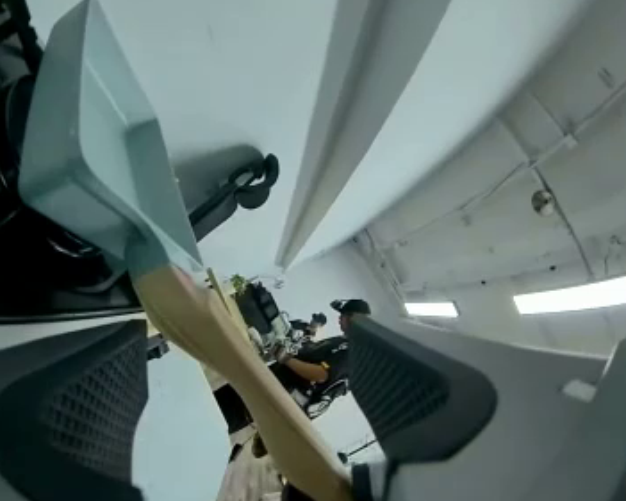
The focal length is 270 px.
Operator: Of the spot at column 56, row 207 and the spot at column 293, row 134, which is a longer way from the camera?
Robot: spot at column 293, row 134
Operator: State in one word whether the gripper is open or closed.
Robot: Open
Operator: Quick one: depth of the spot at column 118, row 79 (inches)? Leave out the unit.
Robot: 6.5
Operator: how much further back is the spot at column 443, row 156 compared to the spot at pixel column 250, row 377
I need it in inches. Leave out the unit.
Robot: 78.6
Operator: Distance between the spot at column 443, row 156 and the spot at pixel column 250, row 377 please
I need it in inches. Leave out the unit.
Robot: 95.3
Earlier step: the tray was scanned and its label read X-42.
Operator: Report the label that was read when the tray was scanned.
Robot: X-42
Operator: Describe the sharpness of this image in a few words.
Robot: Somewhat soft and slightly blurry
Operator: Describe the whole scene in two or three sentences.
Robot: A wide-angle, tilted view shows an indoor room with white walls and a pale ceiling with lit panels. A bare arm reaches toward a pale blue-grey tray-like object at the upper left, and dark gripper fingers frame the lower part of the view. In the background, people in dark clothing and caps are near a cluttered work area.
